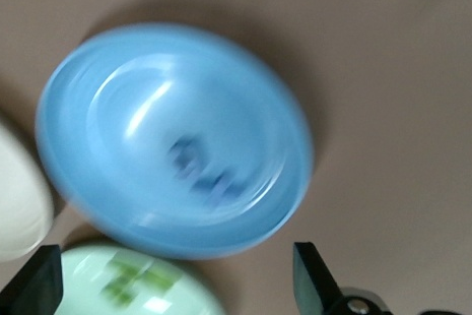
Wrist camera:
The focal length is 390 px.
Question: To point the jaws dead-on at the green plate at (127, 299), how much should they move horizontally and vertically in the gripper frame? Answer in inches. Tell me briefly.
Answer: The gripper should go 2.8 inches left and 7.0 inches down.

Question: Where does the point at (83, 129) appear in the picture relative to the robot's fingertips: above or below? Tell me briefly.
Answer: In the picture, the point at (83, 129) is above the robot's fingertips.

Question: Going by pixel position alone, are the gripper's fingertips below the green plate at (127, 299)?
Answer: No.

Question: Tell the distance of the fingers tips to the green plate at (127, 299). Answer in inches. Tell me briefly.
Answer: The fingertips are 12.0 inches from the green plate.

